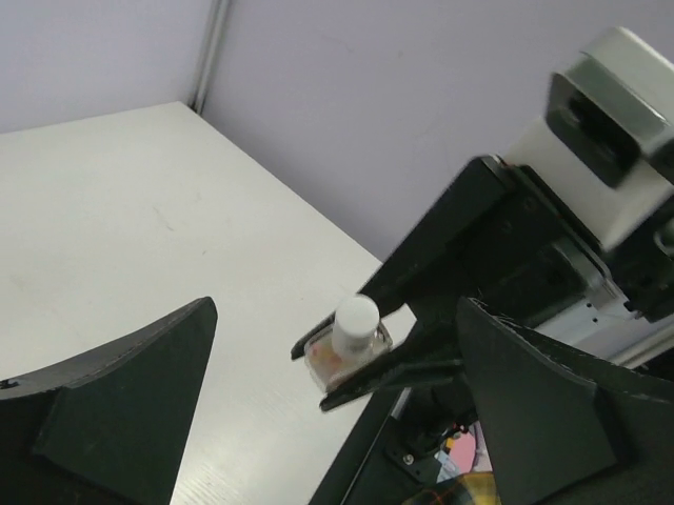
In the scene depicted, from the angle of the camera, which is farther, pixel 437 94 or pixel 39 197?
pixel 437 94

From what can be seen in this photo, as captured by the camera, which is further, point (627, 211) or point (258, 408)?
point (258, 408)

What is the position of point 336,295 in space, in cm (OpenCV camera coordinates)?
(-0.6, 6.3, 72.4)

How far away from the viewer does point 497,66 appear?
2.138 feet

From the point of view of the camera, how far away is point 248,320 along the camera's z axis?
610 mm

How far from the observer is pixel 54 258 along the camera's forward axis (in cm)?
54.0

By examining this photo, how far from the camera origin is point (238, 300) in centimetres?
62.6

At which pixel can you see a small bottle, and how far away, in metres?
(348, 354), 0.160 metres

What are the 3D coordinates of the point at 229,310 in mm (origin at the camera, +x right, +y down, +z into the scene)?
(-162, 76, 605)

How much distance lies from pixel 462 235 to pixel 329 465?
1.432ft

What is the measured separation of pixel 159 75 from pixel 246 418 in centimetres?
68.9

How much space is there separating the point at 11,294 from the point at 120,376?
0.530 meters

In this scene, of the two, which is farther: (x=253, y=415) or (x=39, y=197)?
(x=39, y=197)

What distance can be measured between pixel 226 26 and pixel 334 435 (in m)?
0.799

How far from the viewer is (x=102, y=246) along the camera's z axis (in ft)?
1.919

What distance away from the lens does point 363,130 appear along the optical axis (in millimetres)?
802

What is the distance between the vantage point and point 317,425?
1.792 ft

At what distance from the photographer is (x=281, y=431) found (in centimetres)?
52.0
